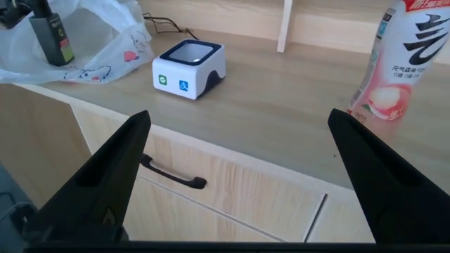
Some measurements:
What would you say the width of the white barcode scanner is in centimeters? Tell me briefly.
=> It's about 13.6 centimetres across.
From where this photo was taken, how far away is the dark grey bottle at pixel 51,31 in centimeters? Tell me briefly.
=> Approximately 46.0 centimetres.
